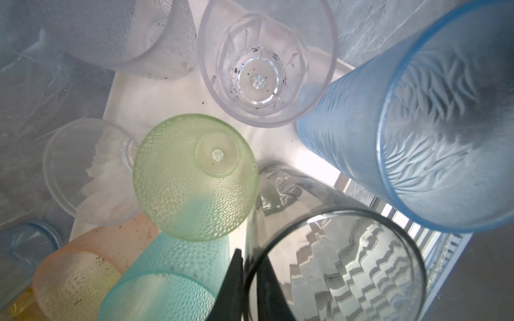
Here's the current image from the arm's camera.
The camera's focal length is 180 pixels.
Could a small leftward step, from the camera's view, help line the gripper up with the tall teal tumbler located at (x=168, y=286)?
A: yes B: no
A
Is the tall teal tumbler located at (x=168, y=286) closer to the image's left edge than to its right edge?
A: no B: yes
B
